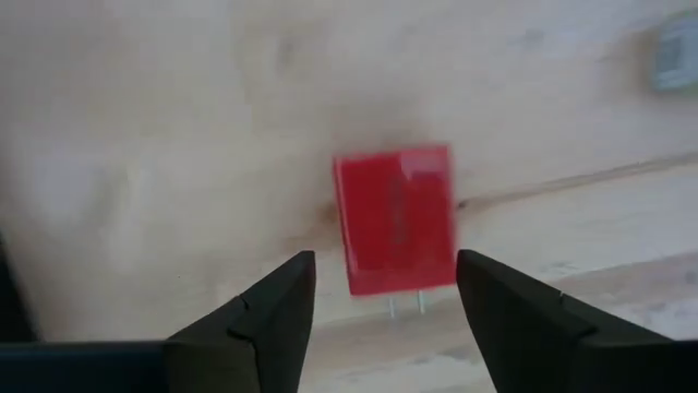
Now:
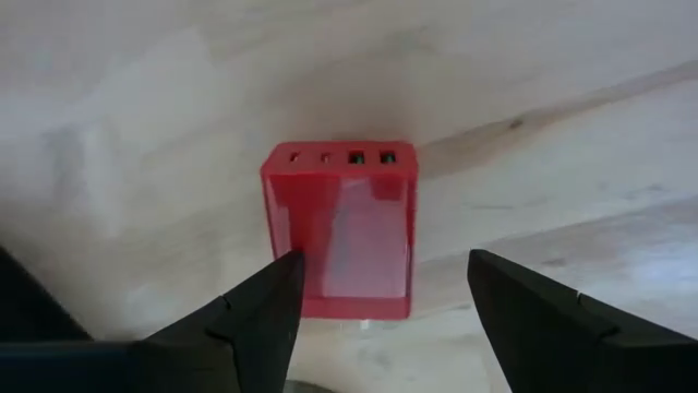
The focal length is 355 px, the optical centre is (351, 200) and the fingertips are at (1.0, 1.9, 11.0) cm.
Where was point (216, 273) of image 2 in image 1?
[210, 301]
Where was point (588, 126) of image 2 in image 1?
[513, 213]
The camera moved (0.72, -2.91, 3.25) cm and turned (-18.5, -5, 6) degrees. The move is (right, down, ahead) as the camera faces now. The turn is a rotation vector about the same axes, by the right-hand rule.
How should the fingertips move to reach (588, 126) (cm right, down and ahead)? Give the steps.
Match in image 1: (513, 213)
Lens distortion: small
With the camera's turn undone = (513, 213) rotated by (18.5, 5, -6) degrees = (556, 72)
Shift in y = 72 - 126 = -54 px
Pixels from centre = 72 - 200 = -128 px
Depth = (focal length * move down - pixels from centre * move ahead) / shift = (355 * (-2.91) - (-128) * 3.25) / (-54) = (-1033.05 - (-416)) / (-54) = -617.05 / (-54) = 11.4 cm
Right of the camera = (x - centre x) * depth / focal length = (588 - 351) * 11.4 / 355 = 7.6 cm
Down from the camera = (y - centre y) * depth / focal length = (126 - 200) * 11.4 / 355 = -2.4 cm
Offset = (right, down, depth) - fingertips = (7.6, -2.4, 11.4) - (1.0, 1.9, 11.0) = (6.6, -4.3, 0.4) cm
Would the fingertips close on that exact spot? no
